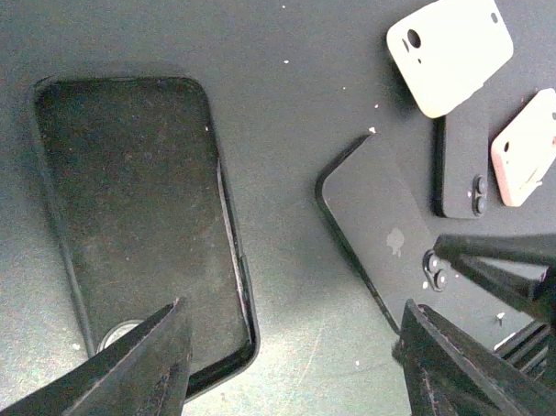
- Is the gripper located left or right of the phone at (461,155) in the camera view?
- left
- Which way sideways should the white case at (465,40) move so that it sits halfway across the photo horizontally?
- left
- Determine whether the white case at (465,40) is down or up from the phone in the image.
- up
